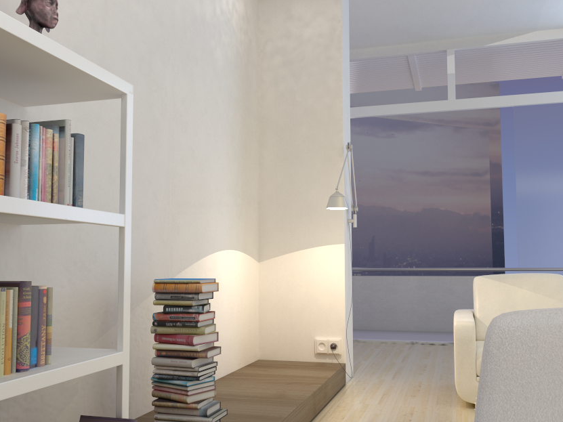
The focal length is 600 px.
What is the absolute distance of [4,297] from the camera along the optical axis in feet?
5.18

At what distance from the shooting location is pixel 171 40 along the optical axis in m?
3.48

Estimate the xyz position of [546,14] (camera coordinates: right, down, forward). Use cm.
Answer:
(282, -209, 646)

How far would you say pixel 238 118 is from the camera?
453 cm

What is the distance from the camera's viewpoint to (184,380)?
2.68 m

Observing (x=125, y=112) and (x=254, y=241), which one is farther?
(x=254, y=241)

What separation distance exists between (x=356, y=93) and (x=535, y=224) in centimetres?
684

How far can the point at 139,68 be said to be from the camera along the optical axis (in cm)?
311

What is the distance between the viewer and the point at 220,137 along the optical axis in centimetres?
417

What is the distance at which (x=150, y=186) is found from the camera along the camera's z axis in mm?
3178

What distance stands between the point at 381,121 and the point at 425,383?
8.62m

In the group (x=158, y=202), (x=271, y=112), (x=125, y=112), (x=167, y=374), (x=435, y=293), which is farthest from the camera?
(x=435, y=293)

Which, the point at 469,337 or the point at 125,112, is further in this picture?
the point at 469,337

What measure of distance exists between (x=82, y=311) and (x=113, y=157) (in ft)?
2.44

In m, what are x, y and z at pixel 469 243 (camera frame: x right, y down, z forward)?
(4.17, 0.72, 13.31)

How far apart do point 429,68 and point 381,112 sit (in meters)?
1.17

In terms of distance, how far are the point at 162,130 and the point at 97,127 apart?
2.10 feet

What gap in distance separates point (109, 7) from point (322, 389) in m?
2.55

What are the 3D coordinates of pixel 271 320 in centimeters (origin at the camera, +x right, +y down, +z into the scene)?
(-8, 89, 483)

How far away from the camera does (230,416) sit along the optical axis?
300 centimetres

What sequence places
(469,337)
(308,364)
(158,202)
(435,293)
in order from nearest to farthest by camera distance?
(158,202) < (469,337) < (308,364) < (435,293)

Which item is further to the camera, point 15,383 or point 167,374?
point 167,374

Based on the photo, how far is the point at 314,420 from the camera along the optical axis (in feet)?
11.7
